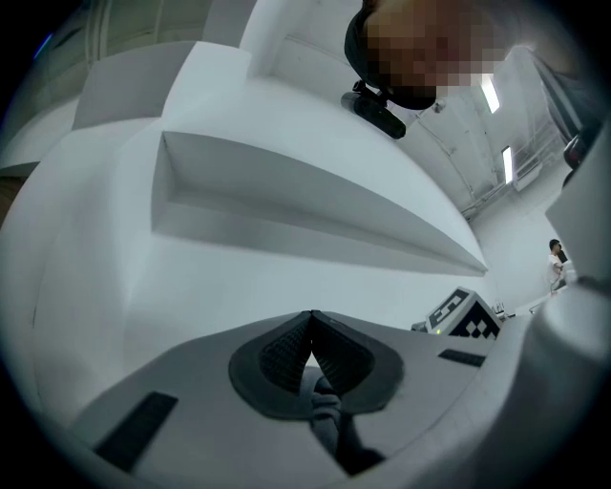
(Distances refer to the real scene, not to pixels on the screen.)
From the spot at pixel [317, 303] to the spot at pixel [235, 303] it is 179 mm.
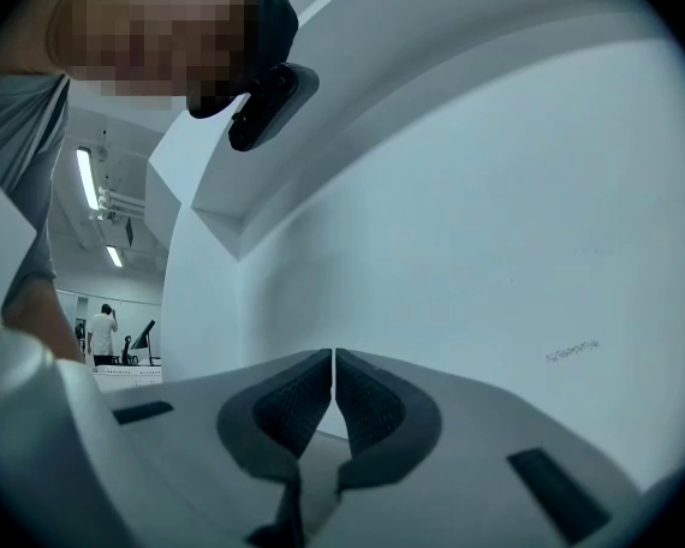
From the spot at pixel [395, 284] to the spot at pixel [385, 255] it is 34 mm.
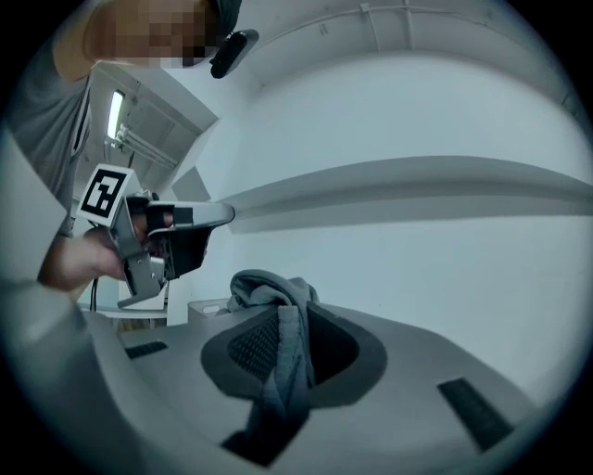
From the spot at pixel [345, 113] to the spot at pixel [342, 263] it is 602 mm.
